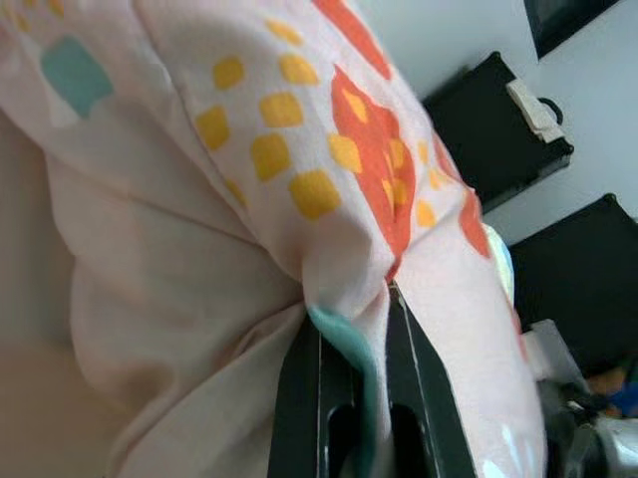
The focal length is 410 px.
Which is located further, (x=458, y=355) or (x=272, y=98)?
(x=458, y=355)

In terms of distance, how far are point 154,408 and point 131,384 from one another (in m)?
0.013

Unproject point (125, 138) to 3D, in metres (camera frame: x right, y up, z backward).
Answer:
(-0.048, 0.023, -0.097)

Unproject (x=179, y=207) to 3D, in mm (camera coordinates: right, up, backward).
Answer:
(-35, 7, -98)

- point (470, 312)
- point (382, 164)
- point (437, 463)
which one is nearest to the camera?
point (437, 463)

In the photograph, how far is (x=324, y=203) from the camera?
74mm

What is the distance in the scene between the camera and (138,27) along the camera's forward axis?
82mm

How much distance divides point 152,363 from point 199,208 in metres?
0.042

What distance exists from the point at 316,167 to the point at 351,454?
5.1 centimetres

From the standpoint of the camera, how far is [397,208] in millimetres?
103

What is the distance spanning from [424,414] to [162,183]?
0.252ft

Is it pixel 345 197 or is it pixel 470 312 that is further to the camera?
pixel 470 312

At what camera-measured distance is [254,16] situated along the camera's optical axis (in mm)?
81

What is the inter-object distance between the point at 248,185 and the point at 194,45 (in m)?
0.029

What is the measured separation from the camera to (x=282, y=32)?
8.2cm

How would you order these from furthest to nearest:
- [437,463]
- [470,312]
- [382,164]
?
[470,312] > [382,164] > [437,463]

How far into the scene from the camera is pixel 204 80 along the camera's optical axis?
0.257 feet

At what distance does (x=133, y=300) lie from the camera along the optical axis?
0.347ft

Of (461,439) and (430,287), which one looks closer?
(461,439)

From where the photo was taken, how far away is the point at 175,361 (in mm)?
99

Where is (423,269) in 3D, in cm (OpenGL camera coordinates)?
(2.9, -1.0, -12.1)

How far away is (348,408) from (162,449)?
49 millimetres

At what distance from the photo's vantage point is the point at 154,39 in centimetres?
8.1
